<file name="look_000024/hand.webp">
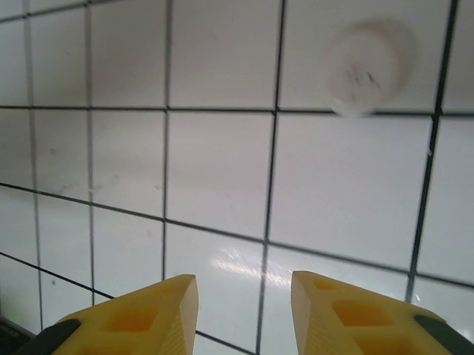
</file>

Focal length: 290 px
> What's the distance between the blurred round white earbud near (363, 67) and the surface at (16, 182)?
0.414 meters
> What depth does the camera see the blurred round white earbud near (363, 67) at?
0.166 meters
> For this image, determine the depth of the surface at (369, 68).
0.164 meters
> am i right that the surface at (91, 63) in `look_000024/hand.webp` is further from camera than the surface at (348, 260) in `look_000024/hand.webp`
Yes
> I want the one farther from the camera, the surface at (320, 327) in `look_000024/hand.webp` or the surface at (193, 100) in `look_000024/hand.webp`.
The surface at (193, 100) in `look_000024/hand.webp`
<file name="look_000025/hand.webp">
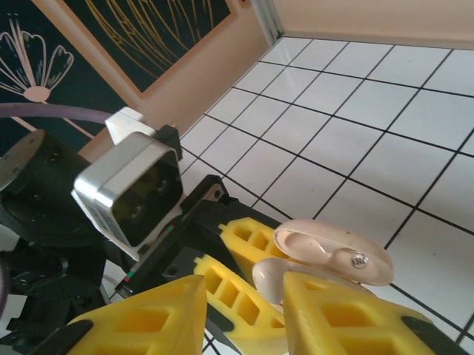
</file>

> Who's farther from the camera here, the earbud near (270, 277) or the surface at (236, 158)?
The surface at (236, 158)
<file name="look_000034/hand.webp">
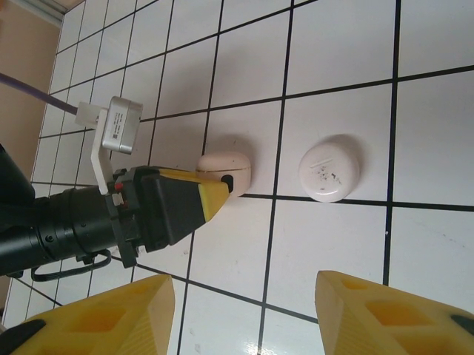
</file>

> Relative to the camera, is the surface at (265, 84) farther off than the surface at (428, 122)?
Yes
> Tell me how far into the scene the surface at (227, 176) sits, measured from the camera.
0.271 meters
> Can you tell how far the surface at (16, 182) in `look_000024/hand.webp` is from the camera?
0.370 meters
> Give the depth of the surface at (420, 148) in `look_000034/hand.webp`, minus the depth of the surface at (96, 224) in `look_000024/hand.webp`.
-0.096 meters
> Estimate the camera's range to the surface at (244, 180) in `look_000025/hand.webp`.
0.524 meters
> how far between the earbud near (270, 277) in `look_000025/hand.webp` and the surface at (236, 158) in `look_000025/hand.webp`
0.457 meters
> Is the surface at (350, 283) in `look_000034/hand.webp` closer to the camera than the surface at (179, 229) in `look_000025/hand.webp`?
Yes
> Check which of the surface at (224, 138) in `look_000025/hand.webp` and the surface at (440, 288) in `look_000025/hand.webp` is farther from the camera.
The surface at (224, 138) in `look_000025/hand.webp`
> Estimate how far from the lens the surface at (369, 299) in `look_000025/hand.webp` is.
0.070 meters
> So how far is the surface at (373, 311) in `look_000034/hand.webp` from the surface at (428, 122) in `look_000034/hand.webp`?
0.198 meters
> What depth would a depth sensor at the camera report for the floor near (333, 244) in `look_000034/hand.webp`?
0.241 meters
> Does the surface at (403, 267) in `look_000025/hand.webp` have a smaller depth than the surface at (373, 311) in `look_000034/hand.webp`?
No
